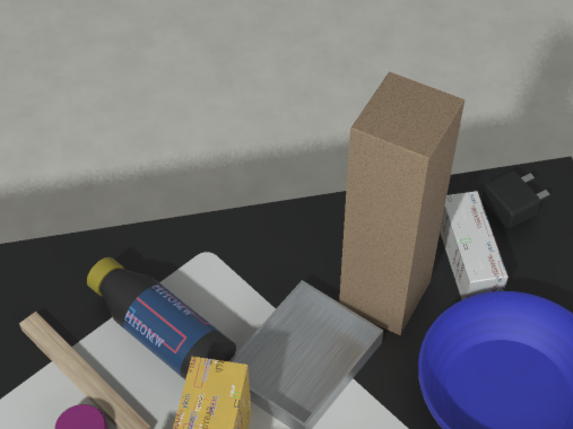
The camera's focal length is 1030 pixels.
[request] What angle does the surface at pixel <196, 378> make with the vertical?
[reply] ~90°
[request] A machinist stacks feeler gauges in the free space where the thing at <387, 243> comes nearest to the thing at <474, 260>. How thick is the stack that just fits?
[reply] ~2 centimetres
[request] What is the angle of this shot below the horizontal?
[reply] ~52°
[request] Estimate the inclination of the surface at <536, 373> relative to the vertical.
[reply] ~90°
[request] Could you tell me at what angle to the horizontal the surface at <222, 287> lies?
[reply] ~0°
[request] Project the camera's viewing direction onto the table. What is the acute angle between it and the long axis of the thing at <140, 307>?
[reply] ~47°
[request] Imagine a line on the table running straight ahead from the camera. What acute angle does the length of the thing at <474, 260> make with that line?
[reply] ~9°
